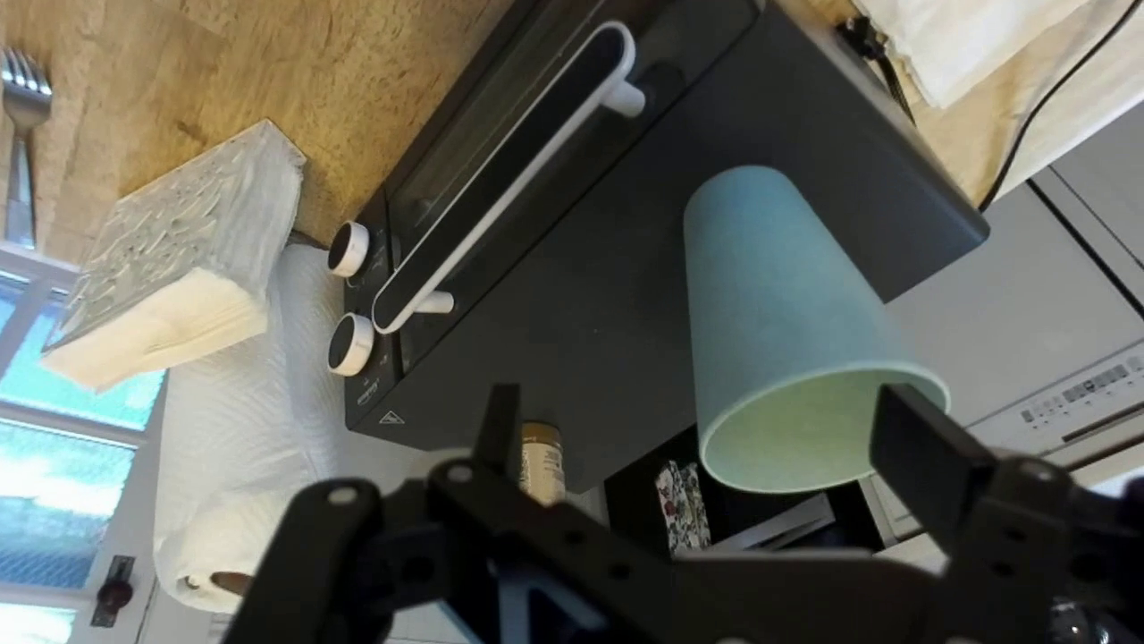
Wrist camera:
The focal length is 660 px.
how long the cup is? About 12.8 centimeters, I think.
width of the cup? About 8.0 centimeters.
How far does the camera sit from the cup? Somewhere near 23.2 centimeters.
